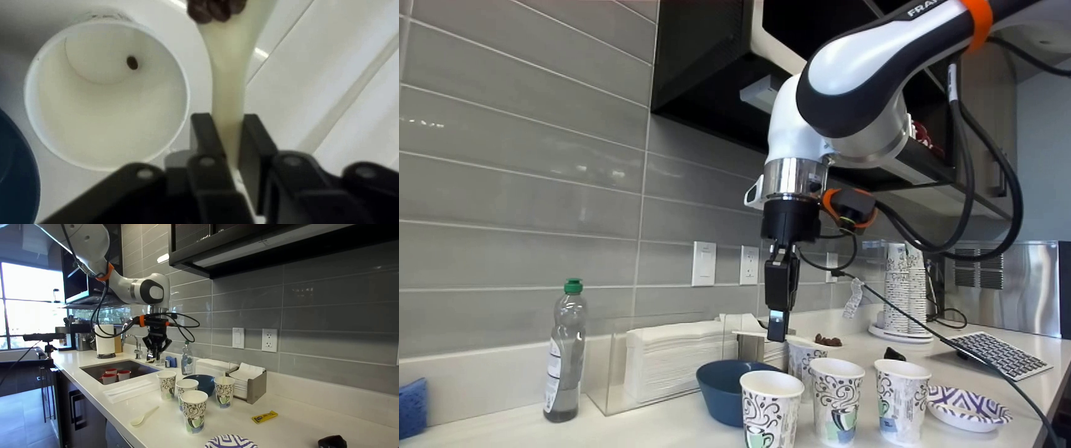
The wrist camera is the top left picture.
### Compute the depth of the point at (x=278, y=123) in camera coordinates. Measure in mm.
Close to 398 mm.

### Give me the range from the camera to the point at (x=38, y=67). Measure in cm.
The camera is 22.0 cm from the point at (x=38, y=67).

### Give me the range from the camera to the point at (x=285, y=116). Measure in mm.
Close to 397 mm.

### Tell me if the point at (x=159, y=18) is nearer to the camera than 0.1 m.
No

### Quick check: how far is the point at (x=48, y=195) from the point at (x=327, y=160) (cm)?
They're about 25.5 cm apart.

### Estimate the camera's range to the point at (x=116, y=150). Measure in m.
Roughly 0.268 m.

